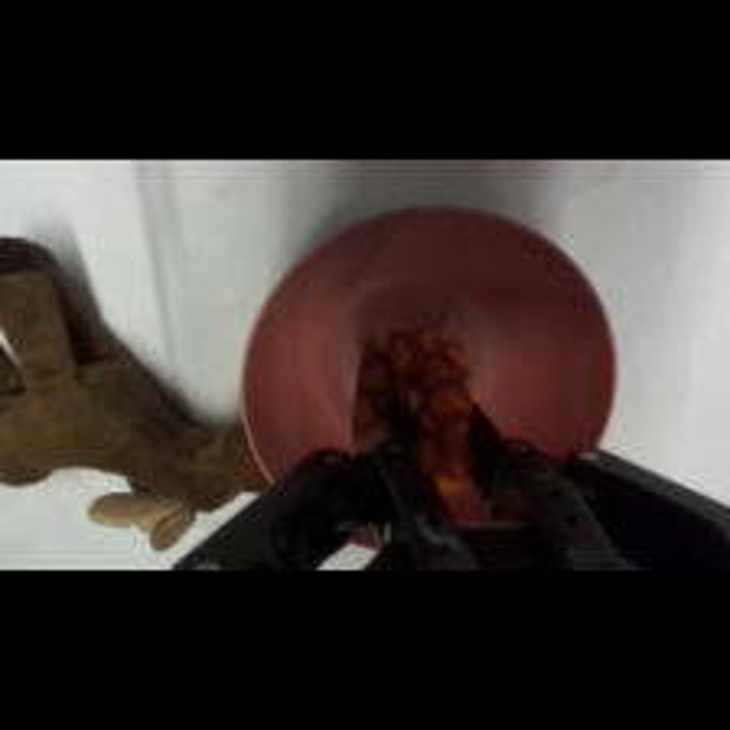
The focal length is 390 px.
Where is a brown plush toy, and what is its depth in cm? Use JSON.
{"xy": [83, 415], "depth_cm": 20.2}
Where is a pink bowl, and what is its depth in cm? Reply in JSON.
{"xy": [539, 327], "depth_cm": 20.9}
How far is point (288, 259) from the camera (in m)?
0.23
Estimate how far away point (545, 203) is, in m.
0.22
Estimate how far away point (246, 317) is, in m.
0.24
